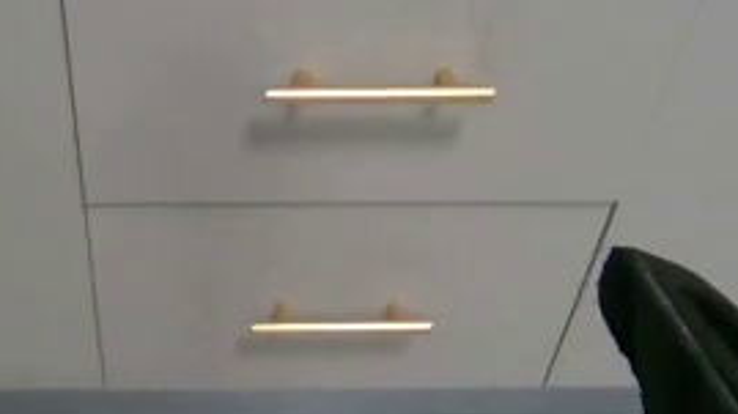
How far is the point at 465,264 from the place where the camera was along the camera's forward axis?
79.4 cm

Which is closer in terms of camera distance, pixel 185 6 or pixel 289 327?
pixel 185 6

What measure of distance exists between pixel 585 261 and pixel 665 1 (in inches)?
9.48

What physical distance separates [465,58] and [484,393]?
40.5 cm

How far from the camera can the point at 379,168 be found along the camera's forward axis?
0.71 metres

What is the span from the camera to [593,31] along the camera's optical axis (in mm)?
665

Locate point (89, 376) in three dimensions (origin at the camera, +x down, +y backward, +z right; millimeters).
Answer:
(159, -803, -261)

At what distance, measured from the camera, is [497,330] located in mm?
862

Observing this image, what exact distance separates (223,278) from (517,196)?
9.76 inches

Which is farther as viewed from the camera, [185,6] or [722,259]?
[722,259]

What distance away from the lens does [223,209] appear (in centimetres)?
70.9

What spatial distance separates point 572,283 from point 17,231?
0.48 metres

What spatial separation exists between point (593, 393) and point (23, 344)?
22.59 inches

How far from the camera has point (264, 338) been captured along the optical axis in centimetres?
81.7

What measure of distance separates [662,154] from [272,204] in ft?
1.00

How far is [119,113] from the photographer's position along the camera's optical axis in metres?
0.63

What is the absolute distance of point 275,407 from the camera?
2.890 ft

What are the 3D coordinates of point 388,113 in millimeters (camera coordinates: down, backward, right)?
(-67, -677, 11)

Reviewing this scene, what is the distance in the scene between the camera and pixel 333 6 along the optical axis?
61.1cm

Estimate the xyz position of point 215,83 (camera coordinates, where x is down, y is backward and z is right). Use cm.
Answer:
(-8.6, -63.2, -10.9)
